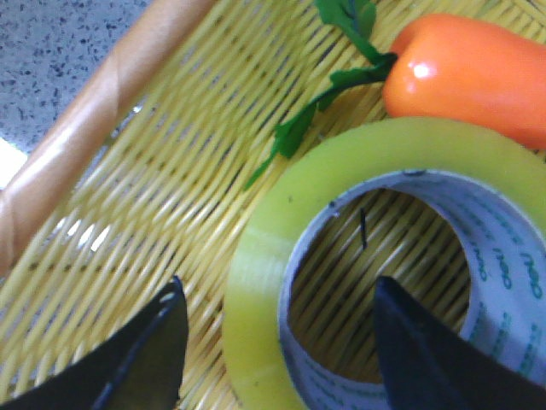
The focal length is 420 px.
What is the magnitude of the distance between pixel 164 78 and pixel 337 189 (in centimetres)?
5.6

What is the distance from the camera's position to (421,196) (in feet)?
0.512

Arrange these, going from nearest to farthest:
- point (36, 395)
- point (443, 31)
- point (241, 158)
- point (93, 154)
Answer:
point (36, 395) → point (93, 154) → point (443, 31) → point (241, 158)

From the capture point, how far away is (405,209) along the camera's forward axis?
6.63 inches

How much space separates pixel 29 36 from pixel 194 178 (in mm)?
99

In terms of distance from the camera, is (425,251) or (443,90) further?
(425,251)

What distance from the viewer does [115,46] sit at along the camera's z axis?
0.352 feet

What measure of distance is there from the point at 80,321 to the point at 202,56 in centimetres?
9.4

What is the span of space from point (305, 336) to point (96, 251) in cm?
8.5

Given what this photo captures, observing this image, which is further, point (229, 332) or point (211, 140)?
point (211, 140)

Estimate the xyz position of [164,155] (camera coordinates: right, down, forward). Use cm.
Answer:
(-3.4, -1.2, 12.8)

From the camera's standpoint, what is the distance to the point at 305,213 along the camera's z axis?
11.4cm

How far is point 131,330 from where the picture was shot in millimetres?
88

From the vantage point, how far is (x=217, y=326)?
161mm

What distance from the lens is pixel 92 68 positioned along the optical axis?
173 millimetres

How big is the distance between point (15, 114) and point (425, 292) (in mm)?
180

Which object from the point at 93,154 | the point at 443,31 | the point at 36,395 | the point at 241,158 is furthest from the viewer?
the point at 241,158

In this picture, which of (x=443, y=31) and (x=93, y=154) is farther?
(x=443, y=31)

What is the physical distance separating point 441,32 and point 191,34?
77 millimetres

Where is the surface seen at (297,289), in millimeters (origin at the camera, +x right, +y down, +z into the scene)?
(8, 37, 165)

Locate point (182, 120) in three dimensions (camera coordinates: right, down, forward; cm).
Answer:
(-2.8, -2.3, 12.6)

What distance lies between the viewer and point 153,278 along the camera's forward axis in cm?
15.3

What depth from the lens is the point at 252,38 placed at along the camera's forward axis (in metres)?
0.129
